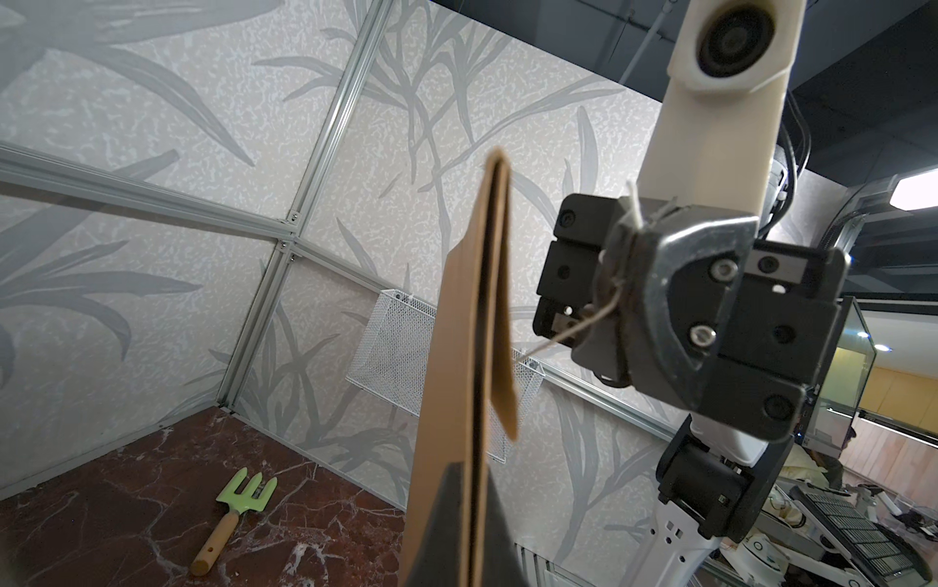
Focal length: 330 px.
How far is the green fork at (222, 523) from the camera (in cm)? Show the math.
Actual size ≈ 15.8 cm
Opposite edges: (194, 559), (262, 475)
Size in the image = sqrt((262 - 194)^2 + (559 - 475)^2) = 108 px
Depth = focal length * actual size / size in the image = 330 * 15.8 / 108 = 48.3 cm
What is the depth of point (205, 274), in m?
0.598
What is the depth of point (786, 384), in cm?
10.7
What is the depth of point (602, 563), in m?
0.725
